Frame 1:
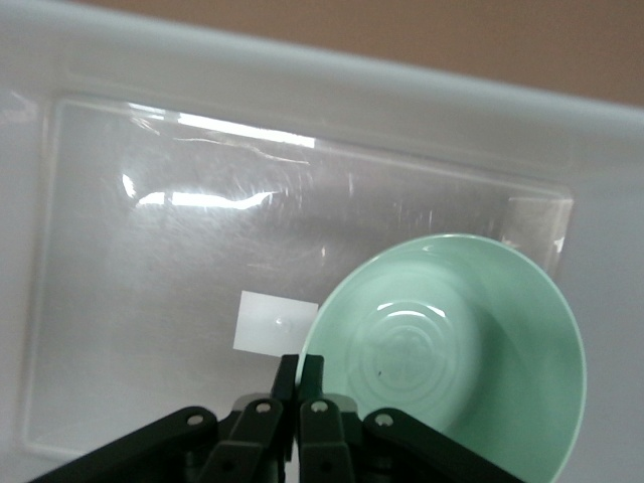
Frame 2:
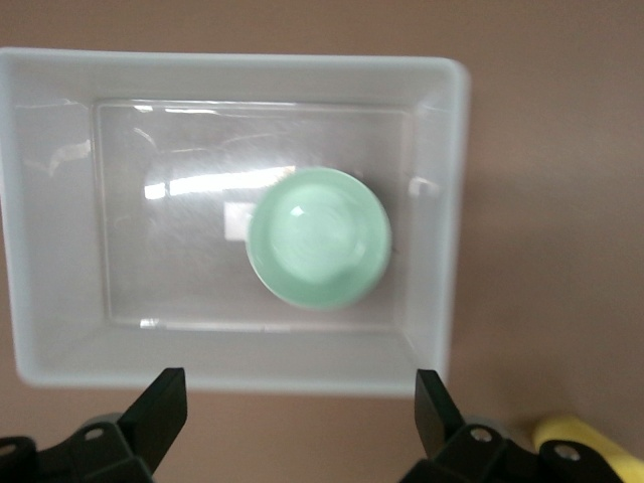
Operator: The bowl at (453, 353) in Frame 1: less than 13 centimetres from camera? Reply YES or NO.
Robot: NO
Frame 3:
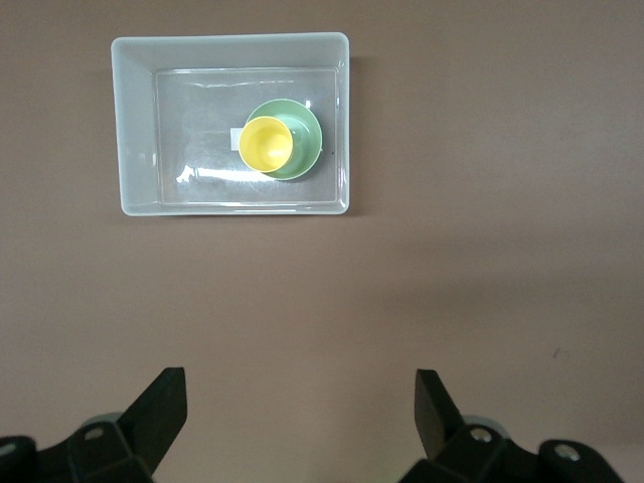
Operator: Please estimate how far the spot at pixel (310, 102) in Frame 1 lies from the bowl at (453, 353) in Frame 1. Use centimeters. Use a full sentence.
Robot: Between the spot at pixel (310, 102) in Frame 1 and the bowl at (453, 353) in Frame 1, the distance is 13.6 centimetres.
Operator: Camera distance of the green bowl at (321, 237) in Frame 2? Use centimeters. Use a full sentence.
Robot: The distance from the camera to the green bowl at (321, 237) in Frame 2 is 37.4 centimetres.
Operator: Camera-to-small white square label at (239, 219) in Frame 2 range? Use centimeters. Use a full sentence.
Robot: The estimated depth of the small white square label at (239, 219) in Frame 2 from the camera is 37.1 centimetres.
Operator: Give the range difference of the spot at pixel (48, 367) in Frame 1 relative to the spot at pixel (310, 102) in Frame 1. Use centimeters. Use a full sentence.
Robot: The spot at pixel (48, 367) in Frame 1 sits deeper in the scene than the spot at pixel (310, 102) in Frame 1, by 6.5 centimetres.
